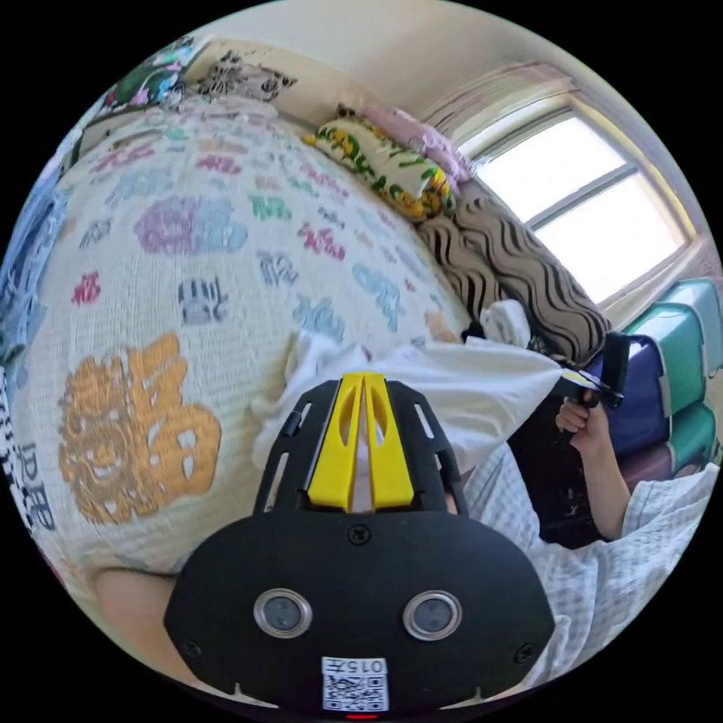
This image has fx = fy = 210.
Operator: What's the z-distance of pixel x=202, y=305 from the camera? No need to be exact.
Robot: 0.17 metres.
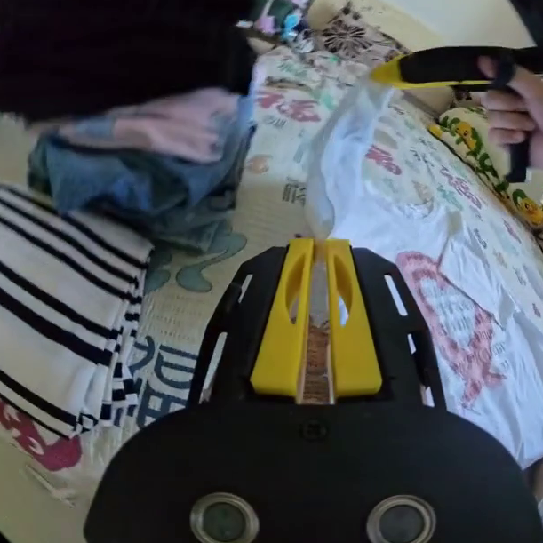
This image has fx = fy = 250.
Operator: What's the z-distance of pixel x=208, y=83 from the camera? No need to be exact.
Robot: 0.13 metres.
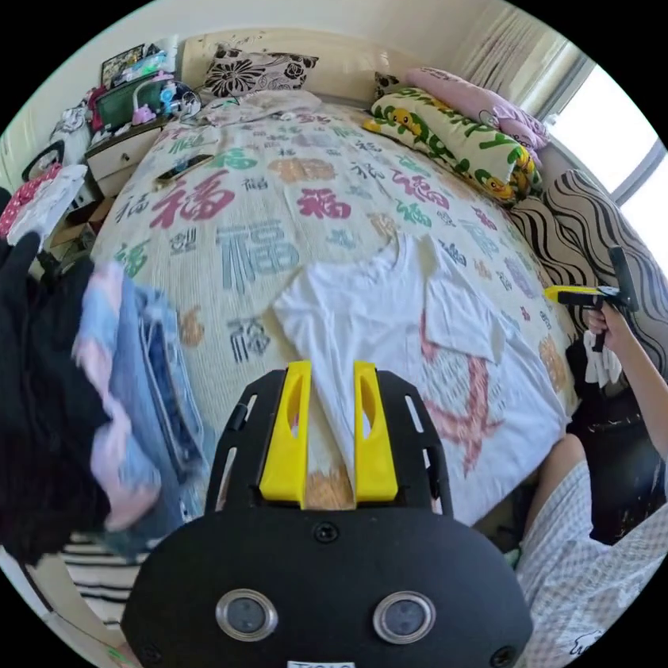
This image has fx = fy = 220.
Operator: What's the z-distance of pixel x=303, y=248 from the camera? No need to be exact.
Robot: 0.34 metres.
